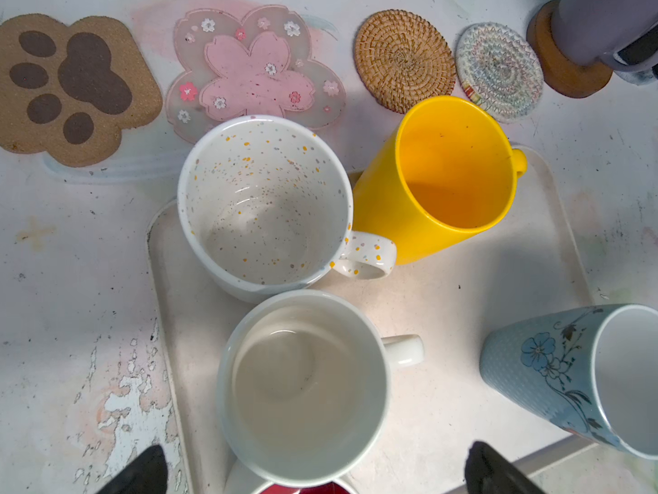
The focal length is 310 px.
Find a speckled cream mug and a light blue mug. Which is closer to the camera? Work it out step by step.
Speckled cream mug: at (264, 187), depth ≈ 23.1 cm
Light blue mug: at (567, 348), depth ≈ 19.1 cm
Compare the depths: 19.1 < 23.1
Closer to the camera: light blue mug
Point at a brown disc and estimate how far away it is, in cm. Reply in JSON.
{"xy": [403, 58], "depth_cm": 30.0}
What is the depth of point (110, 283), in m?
0.221
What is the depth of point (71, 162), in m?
0.226
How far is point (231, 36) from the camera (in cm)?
26.8
